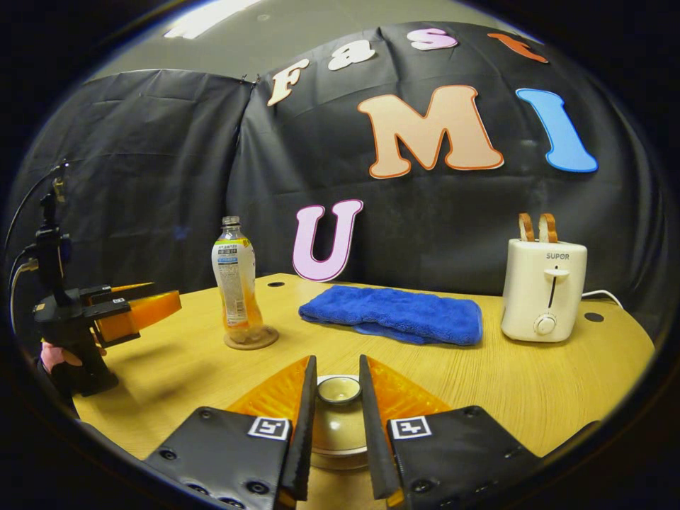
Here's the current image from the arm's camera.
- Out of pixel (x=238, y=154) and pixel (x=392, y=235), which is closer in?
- Pixel (x=392, y=235), I think.
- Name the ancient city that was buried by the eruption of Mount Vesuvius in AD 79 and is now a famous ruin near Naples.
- The city was Pompeii.
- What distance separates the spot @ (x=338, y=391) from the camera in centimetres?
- The camera is 11.2cm from the spot @ (x=338, y=391).
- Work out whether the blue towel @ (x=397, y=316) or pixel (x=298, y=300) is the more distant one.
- Pixel (x=298, y=300), I'd say.
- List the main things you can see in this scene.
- There is a bottle, a blue towel, a white toaster, colorful letters on a black curtain, a wooden table, and robot grippers.
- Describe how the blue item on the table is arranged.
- Folded and lying flat
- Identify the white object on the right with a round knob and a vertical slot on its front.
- It is a toaster.
